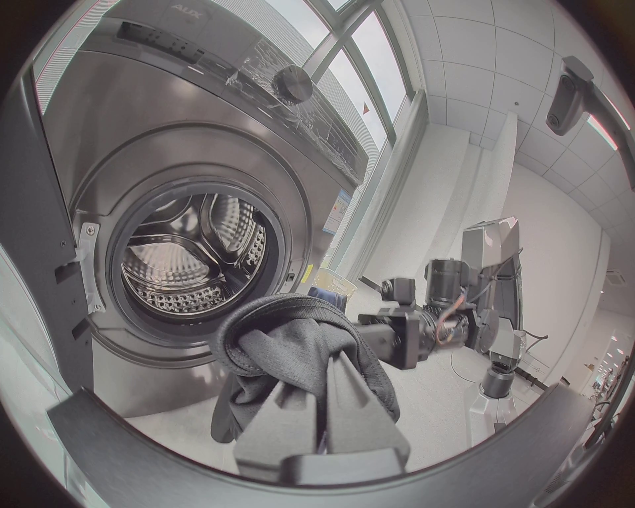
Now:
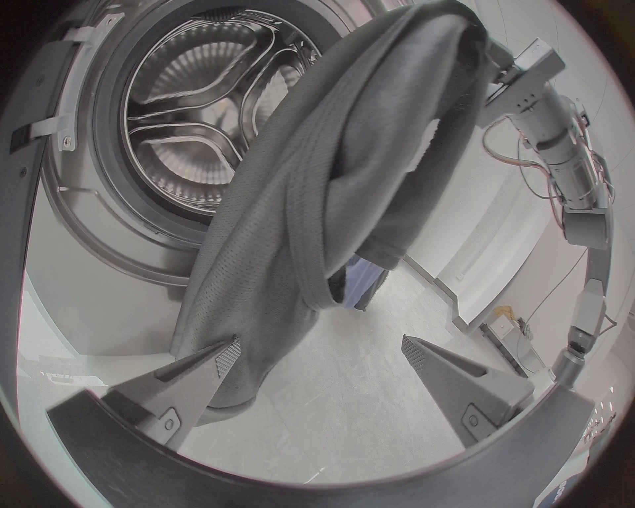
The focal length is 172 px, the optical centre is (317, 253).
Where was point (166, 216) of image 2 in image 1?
[170, 333]
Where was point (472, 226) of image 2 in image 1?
[426, 245]
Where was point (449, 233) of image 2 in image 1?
[407, 255]
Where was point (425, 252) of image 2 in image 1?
[388, 277]
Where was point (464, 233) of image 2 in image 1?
[420, 253]
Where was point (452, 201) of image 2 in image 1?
[405, 226]
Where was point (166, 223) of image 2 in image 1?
[171, 337]
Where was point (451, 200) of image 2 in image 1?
[404, 225]
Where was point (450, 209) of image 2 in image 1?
[404, 234]
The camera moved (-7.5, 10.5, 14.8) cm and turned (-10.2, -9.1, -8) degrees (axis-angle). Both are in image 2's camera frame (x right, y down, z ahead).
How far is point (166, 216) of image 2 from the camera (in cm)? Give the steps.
Match in image 1: (170, 333)
Lens distortion: too large to triangulate
Estimated depth ≈ 15.4 cm
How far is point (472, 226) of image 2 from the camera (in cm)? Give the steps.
Match in image 1: (426, 245)
Lens distortion: too large to triangulate
Estimated depth ≈ 158.7 cm
